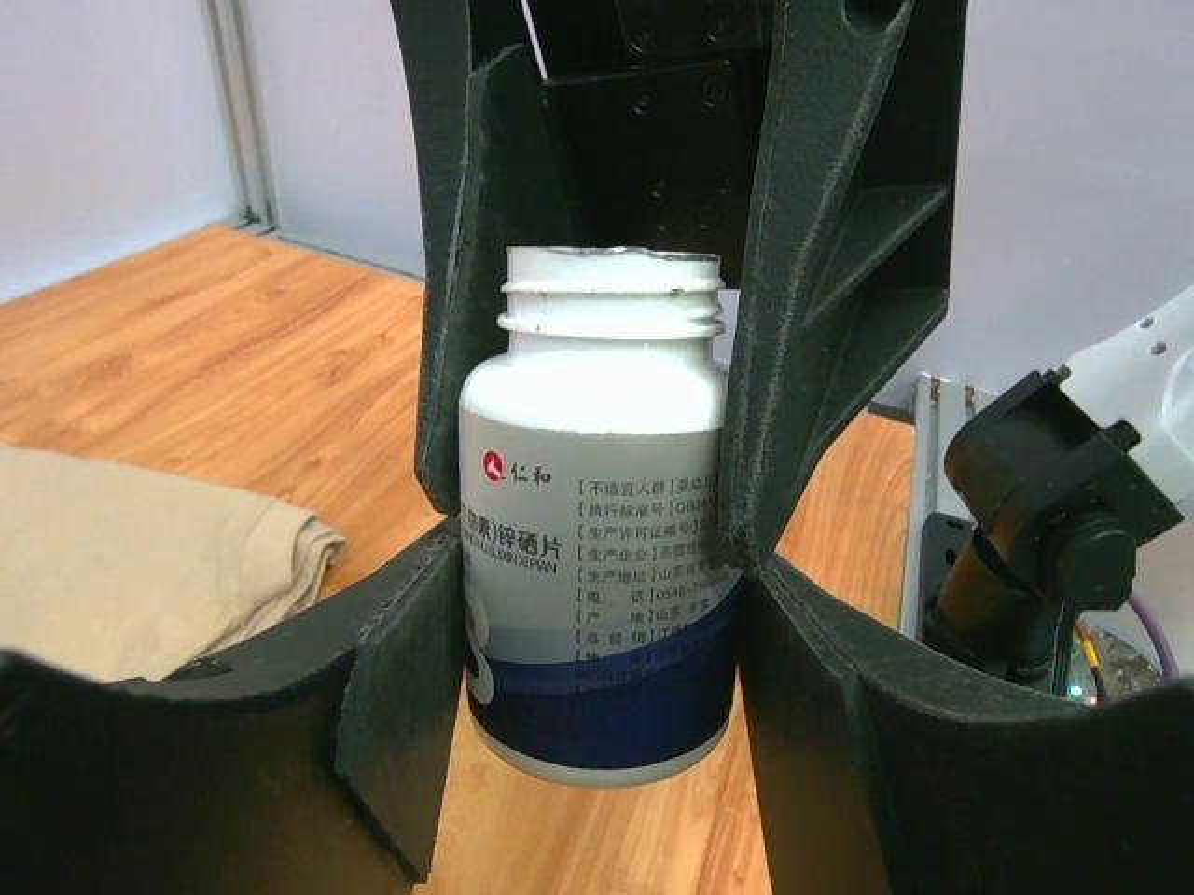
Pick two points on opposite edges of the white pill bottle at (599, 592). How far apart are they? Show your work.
Real size ≈ 8.3 cm
Opposite edges: (594, 249), (603, 786)
Apparent size = √((603 - 594)² + (786 - 249)²) = 537 px
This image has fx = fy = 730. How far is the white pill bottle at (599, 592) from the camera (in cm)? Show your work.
Distance from the camera = focal length × real size / apparent size = 730 × 8.3 / 537 = 11.3 cm
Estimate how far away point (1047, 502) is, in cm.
30.2
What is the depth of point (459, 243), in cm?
12.6
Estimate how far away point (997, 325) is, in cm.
61.4
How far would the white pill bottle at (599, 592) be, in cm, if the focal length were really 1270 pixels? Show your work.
Distance from the camera = focal length × real size / apparent size = 1270 × 8.3 / 537 = 19.6 cm
